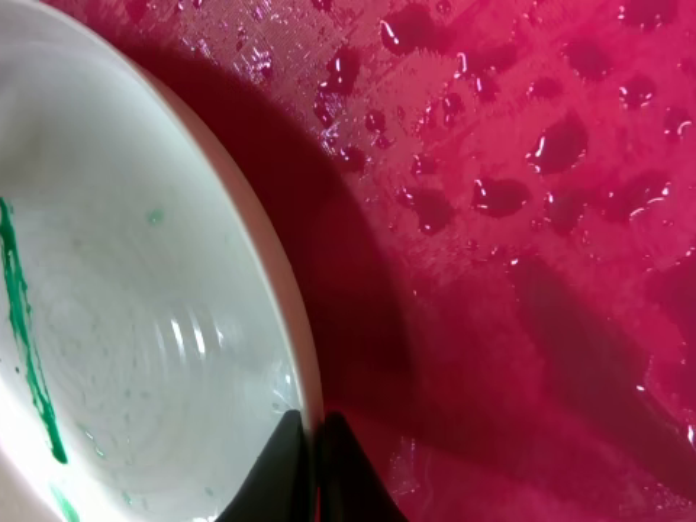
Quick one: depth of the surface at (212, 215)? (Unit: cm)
Approx. 10.5cm.
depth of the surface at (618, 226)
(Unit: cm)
Approx. 7.6cm.
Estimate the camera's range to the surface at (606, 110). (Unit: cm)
Approx. 7.3cm.
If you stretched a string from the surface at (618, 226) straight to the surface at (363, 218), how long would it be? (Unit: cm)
Approx. 4.3cm.
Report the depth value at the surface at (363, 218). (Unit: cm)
Approx. 9.3cm.
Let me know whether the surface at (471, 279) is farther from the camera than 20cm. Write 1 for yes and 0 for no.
0
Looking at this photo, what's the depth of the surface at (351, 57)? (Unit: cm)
Approx. 8.7cm.
